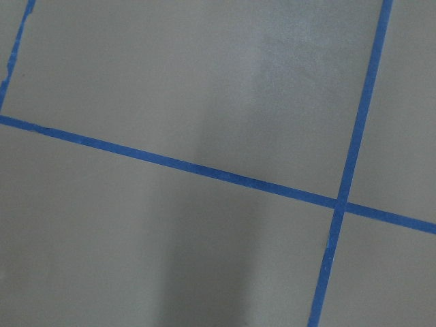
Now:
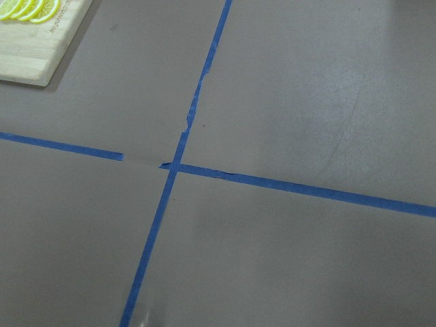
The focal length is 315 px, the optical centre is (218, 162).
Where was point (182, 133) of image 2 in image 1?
[3, 82]
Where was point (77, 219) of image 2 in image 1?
out of view
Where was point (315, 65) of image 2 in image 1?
[137, 14]
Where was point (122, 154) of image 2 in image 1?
out of view
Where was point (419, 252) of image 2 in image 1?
[194, 207]
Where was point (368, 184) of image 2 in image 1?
[165, 145]
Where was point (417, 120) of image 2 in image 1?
[219, 85]
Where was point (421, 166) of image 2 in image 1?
[211, 131]
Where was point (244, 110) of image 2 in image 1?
[64, 60]
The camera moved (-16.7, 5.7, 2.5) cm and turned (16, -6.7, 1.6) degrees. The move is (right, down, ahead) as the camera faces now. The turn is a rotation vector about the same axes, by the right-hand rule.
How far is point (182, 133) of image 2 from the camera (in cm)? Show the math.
Same point in image 1: (3, 82)
Lens distortion: small
With the camera's turn undone = (3, 82) rotated by (-16, 6.7, -1.6) degrees = (57, 179)
Parallax in x = 57 - 182 = -125 px
Pixels from centre = 57 - 218 = -161 px
Depth = (focal length × move right - pixels from centre × move ahead) / parallax = (315 × (-16.7) - (-161) × 2.5) / (-125) = (-5260.5 - (-402.5)) / (-125) = -4858 / (-125) = 38.9 cm
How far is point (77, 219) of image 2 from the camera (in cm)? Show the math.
Same point in image 1: out of view, so can't triangulate
Depth ≈ 37.5 cm
